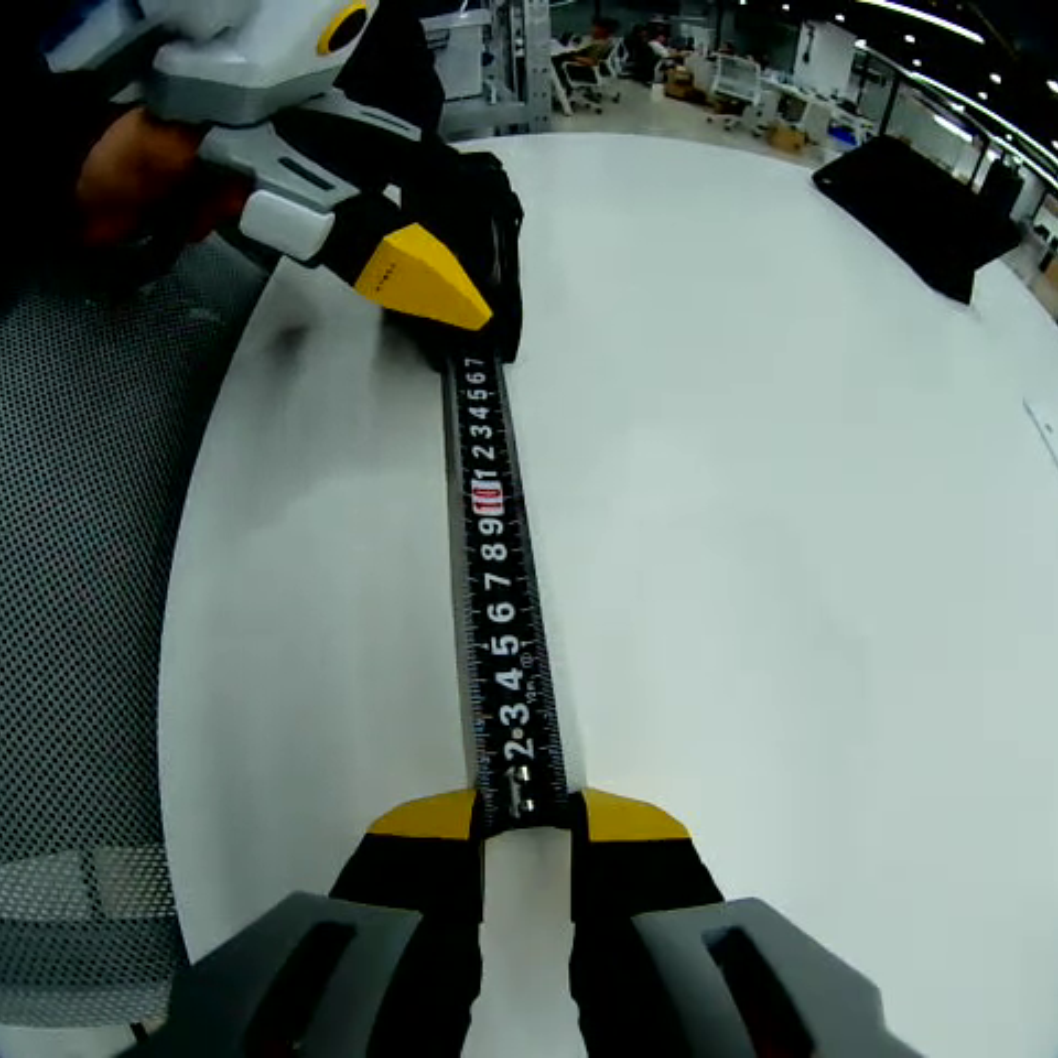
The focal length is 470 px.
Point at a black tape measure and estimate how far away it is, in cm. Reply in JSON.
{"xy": [508, 688], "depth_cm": 11.8}
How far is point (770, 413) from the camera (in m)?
0.18
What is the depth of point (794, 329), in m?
0.20
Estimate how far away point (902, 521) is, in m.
0.16
